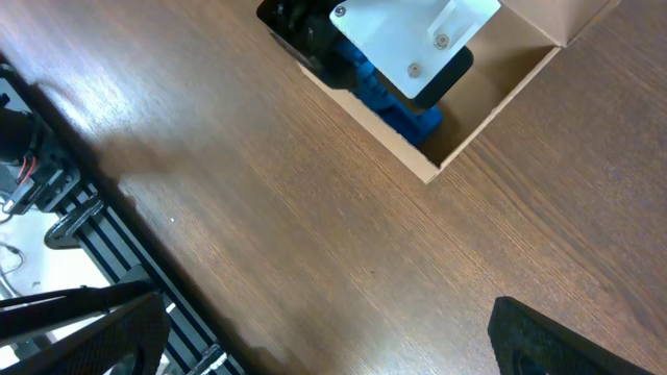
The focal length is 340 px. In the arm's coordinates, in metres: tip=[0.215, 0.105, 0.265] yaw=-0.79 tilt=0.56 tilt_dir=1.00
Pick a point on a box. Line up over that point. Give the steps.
Box: pixel (534, 26)
Where the gripper would land: (364, 248)
Gap right in the picture: about 0.139 m
Gap up in the picture: about 0.183 m
Picture right, in the arm's axes = (cos(yaw), sin(yaw)) = (cos(-0.79), sin(-0.79)) = (0.704, -0.710)
Picture up, in the arm's axes = (-sin(yaw), cos(yaw)) = (0.710, 0.704)
Move = gap right * picture right + gap up * picture up = 0.139 * (0.704, -0.710) + 0.183 * (0.710, 0.704) = (0.228, 0.030) m
New position = tip + move = (0.215, 0.105) + (0.228, 0.030) = (0.443, 0.135) m
Distance to move = sqrt(0.228^2 + 0.030^2) = 0.230 m
Lined up to begin with (within 0.02 m)? 0.230 >= 0.02, so no
